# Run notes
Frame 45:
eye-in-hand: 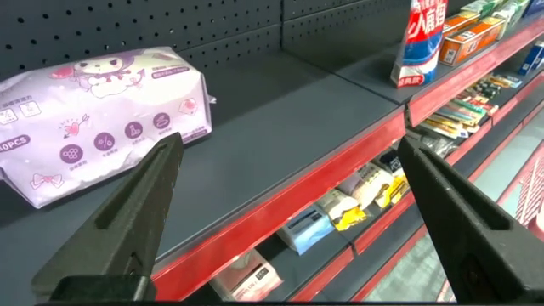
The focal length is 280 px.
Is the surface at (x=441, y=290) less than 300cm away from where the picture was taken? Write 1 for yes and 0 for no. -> 1
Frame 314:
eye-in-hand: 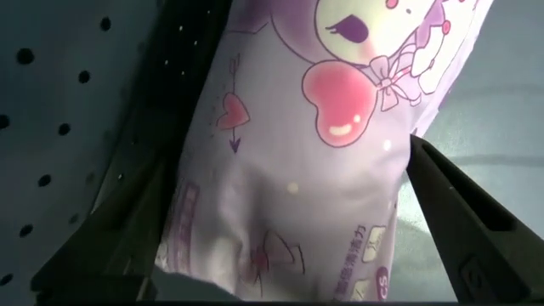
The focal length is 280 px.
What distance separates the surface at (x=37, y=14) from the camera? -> roughly 10.4cm
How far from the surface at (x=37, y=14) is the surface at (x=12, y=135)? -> roughly 4.9cm
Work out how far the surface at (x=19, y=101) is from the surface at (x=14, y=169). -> roughly 3.0cm
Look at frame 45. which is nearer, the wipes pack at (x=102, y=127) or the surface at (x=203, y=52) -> the wipes pack at (x=102, y=127)
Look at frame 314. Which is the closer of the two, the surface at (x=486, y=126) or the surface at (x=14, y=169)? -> the surface at (x=14, y=169)
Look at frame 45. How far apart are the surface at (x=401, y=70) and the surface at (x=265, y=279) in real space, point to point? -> roughly 50.4cm
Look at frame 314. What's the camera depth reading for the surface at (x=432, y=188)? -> roughly 10.2cm
